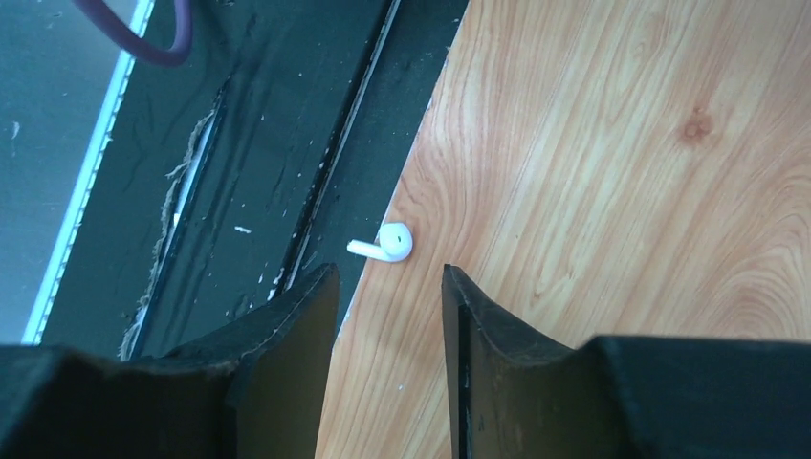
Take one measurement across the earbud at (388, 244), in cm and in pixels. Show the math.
Actual size ≈ 2.5 cm
Opposite edges: (364, 256), (411, 233)
Size in pixels = √((411 - 364)² + (256 - 233)²) = 52 px
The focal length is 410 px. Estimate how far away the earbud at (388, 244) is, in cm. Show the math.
Distance = focal length × actual size / size in pixels = 410 × 2.5 / 52 = 19.7 cm
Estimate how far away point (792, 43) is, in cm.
17.3
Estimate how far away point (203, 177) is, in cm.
21.3
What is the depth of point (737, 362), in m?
0.03
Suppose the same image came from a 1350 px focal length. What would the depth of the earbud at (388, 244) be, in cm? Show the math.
Distance = focal length × actual size / size in pixels = 1350 × 2.5 / 52 = 64.9 cm
